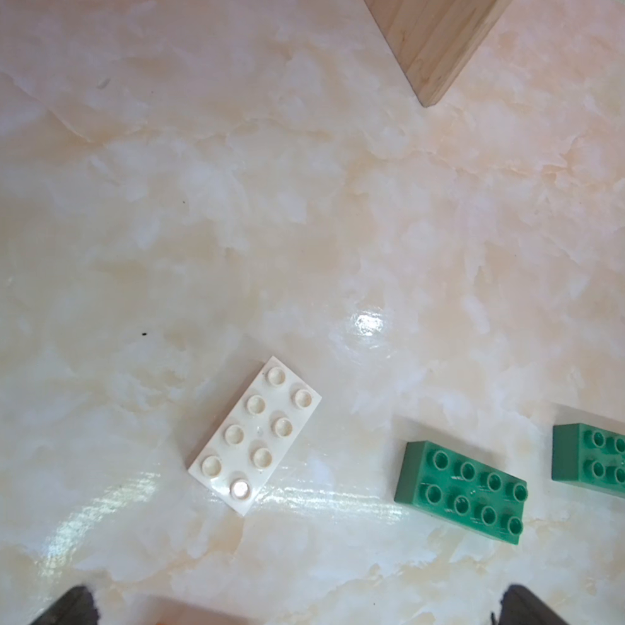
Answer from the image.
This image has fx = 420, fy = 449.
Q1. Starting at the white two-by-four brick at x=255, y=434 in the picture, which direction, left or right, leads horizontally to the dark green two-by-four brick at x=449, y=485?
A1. right

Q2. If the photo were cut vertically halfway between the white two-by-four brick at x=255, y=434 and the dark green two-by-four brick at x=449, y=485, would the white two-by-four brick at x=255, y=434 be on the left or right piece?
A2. left

